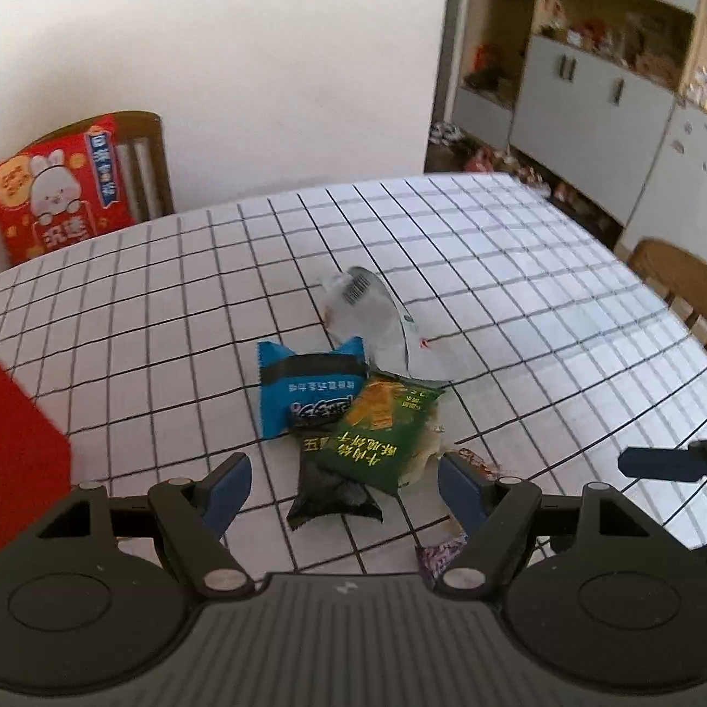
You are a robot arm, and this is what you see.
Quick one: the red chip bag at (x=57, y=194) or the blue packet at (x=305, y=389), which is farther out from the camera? The red chip bag, I'd say.
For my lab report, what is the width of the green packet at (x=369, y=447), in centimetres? It's about 4.6 centimetres across.
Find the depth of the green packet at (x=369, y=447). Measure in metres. It's roughly 0.221 metres from the lens.
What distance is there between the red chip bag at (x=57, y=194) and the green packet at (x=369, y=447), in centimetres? I'd say 90.2 centimetres.
